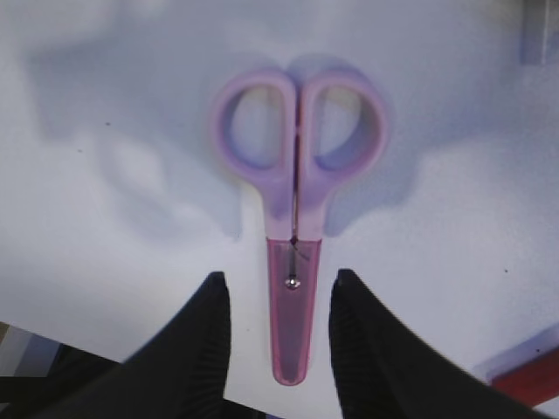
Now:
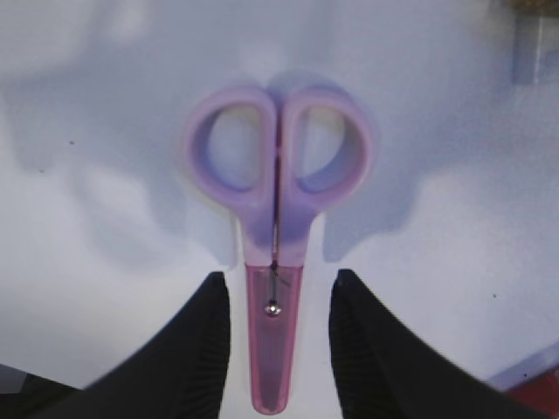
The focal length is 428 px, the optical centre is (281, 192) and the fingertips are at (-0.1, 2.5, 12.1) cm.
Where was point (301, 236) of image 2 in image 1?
[319, 212]
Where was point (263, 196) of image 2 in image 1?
[283, 173]
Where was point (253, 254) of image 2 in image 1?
[274, 229]
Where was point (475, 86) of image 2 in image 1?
[485, 67]
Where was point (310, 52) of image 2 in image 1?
[328, 36]
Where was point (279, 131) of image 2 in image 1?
[298, 111]
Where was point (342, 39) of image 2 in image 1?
[358, 23]
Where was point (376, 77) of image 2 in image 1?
[391, 59]
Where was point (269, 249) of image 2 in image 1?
[290, 224]
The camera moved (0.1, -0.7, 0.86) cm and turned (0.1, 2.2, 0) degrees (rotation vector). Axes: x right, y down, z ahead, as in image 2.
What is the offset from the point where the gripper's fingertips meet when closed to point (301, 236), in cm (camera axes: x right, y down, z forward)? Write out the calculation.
In image 1: (319, 212)
Lens distortion: small
Corrected for the turn = (319, 212) rotated by (-0.1, -2.2, 0) degrees = (302, 213)
Parallax in y = 213 - 236 = -23 px
Pixels from centre = 213 - 192 = 21 px
Depth = (focal length · move down - pixels from centre · move ahead) / parallax = (428 · (-0.7) - 21 · 0.86) / (-23) = (-299.6 - 18.06) / (-23) = -317.66 / (-23) = 13.8 cm
Right of the camera = (x - centre x) · depth / focal length = (301 - 281) · 13.8 / 428 = 0.6 cm
Down from the camera = (y - centre y) · depth / focal length = (236 - 192) · 13.8 / 428 = 1.4 cm
From the fingertips = (right, down, depth) - fingertips = (0.6, 1.4, 13.8) - (-0.1, 2.5, 12.1) = (0.7, -1.1, 1.7) cm
Would the fingertips close on that exact spot? no
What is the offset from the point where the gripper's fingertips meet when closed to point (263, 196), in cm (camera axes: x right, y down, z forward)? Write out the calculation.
In image 1: (283, 173)
Lens distortion: small
Corrected for the turn = (283, 173) rotated by (-0.1, -2.2, 0) degrees = (267, 174)
Parallax in y = 174 - 196 = -22 px
Pixels from centre = 174 - 192 = -18 px
Depth = (focal length · move down - pixels from centre · move ahead) / parallax = (428 · (-0.7) - (-18) · 0.86) / (-22) = (-299.6 - (-15.48)) / (-22) = -284.12 / (-22) = 12.9 cm
Right of the camera = (x - centre x) · depth / focal length = (263 - 281) · 12.9 / 428 = -0.5 cm
Down from the camera = (y - centre y) · depth / focal length = (196 - 192) · 12.9 / 428 = 0.1 cm
From the fingertips = (right, down, depth) - fingertips = (-0.5, 0.1, 12.9) - (-0.1, 2.5, 12.1) = (-0.4, -2.4, 0.8) cm
Would the fingertips close on that exact spot? no
